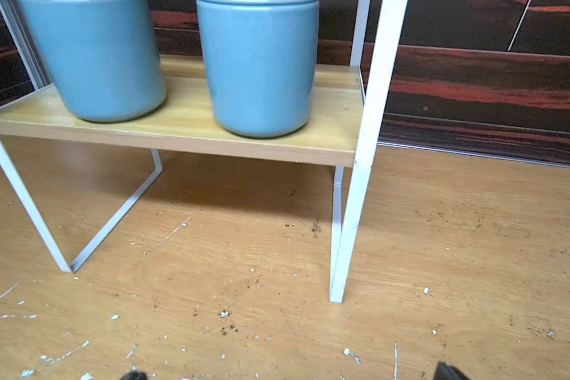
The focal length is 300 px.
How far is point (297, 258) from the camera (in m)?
0.350
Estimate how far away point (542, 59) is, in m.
0.462
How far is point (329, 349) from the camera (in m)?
0.269
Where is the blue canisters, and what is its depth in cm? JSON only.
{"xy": [93, 44], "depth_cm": 19.5}
